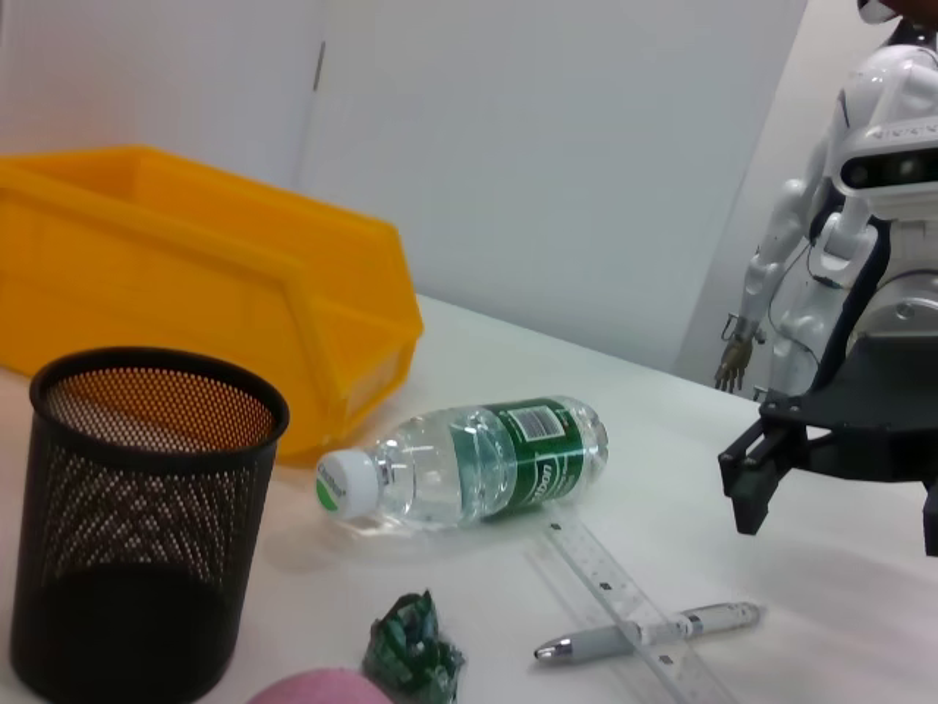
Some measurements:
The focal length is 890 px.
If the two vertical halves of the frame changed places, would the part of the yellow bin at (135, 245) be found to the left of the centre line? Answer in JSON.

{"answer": "no"}

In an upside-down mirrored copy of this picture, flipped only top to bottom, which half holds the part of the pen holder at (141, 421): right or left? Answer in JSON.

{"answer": "left"}

